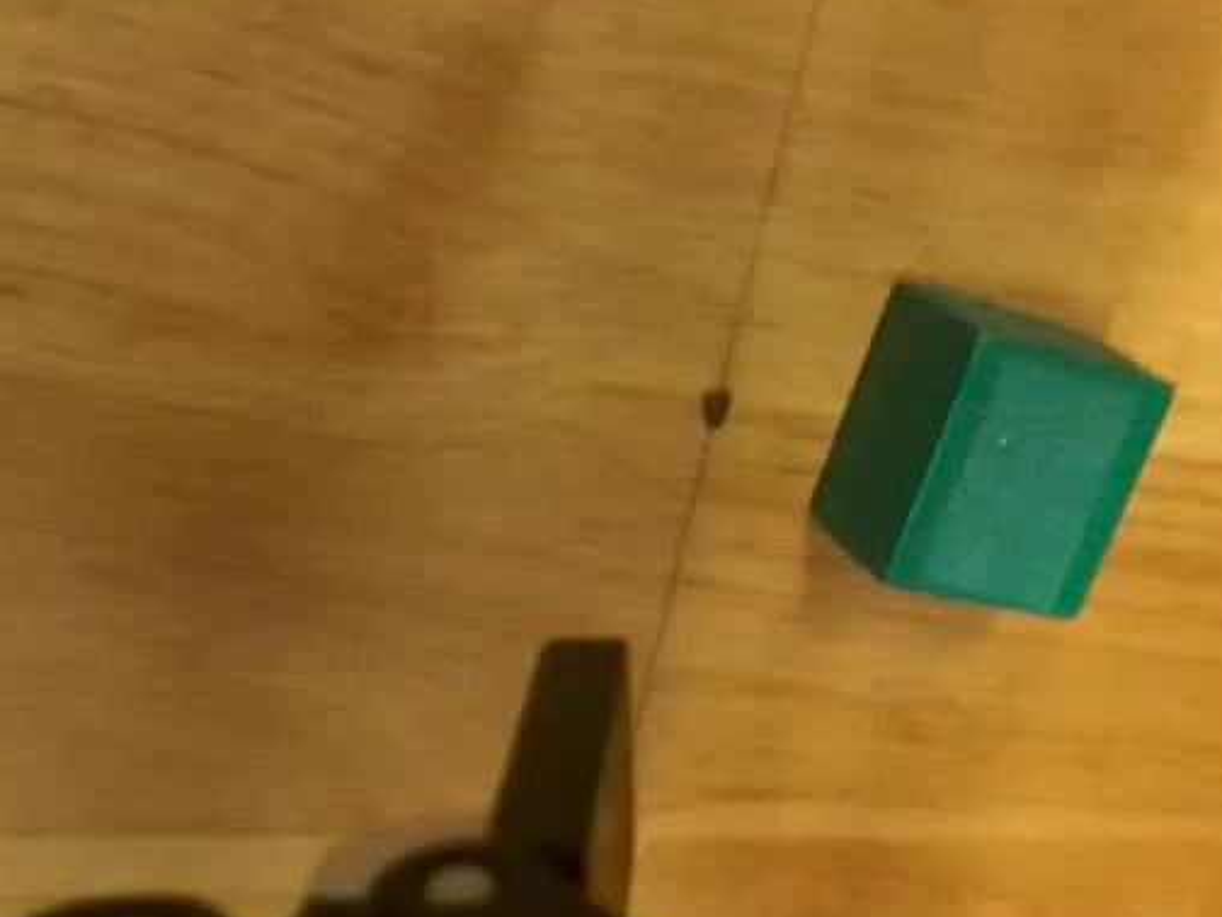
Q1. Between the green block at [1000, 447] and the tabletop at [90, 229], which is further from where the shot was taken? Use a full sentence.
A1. For the tabletop at [90, 229] versus the green block at [1000, 447], the deeper object is the green block.

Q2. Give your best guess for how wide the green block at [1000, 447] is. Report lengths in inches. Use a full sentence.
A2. The real-world width of the green block at [1000, 447] is close to 2.1 inches.

